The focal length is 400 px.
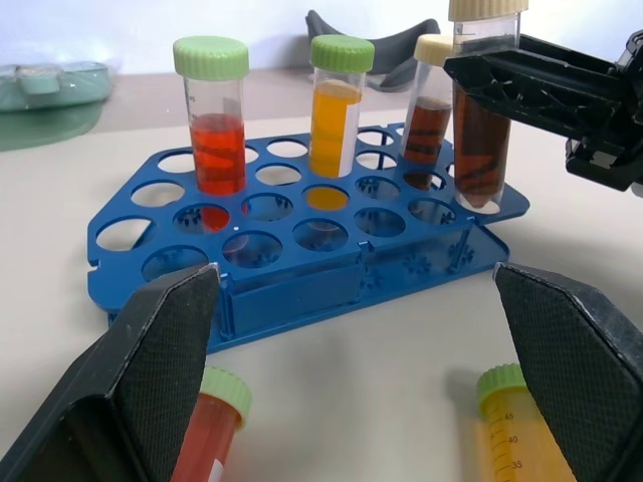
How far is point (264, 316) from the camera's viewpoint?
194mm

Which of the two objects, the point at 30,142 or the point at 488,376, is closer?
the point at 488,376

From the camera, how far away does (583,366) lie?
0.067 m

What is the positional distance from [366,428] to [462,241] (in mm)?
117

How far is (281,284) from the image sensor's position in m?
0.185

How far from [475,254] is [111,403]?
0.788 feet

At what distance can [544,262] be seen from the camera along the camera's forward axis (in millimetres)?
261

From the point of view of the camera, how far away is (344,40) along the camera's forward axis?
20.5 cm

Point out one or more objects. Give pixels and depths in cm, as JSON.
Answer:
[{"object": "dark brown tube", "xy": [480, 122], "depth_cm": 19.5}, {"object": "loose red tube", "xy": [207, 438], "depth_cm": 13.5}]

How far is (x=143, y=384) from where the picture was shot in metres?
0.062

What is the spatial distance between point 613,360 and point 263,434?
5.31 inches

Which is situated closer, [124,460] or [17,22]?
[124,460]

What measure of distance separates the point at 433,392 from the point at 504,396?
34 millimetres

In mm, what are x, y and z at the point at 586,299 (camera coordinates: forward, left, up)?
(70, -47, -10)

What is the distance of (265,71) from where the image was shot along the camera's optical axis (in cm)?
55.4

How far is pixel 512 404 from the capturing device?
0.151m

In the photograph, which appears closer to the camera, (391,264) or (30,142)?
(391,264)

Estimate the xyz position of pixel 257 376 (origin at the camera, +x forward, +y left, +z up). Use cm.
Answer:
(18.3, 2.9, -6.1)
